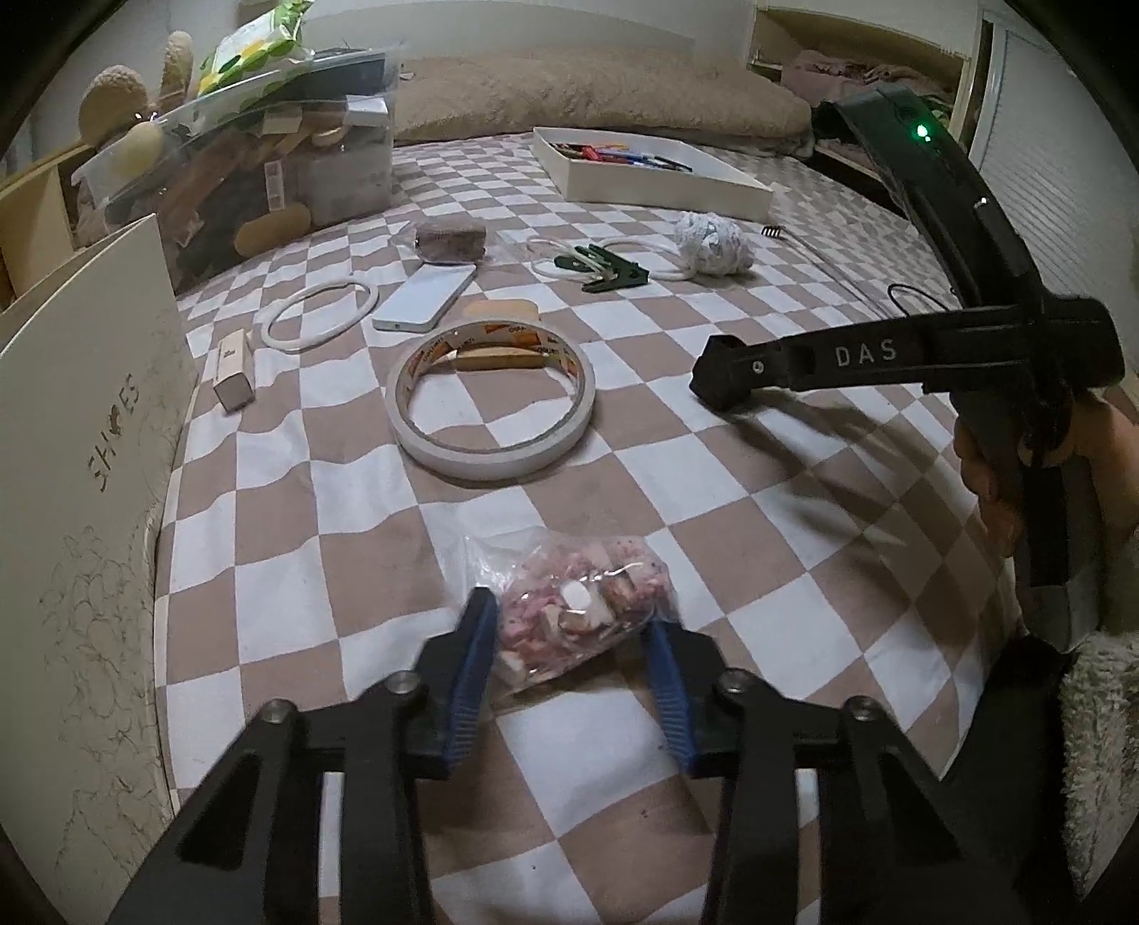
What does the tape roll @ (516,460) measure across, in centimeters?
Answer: Just about 8.6 centimetres.
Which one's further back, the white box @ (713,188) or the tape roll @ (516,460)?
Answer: The white box is farther.
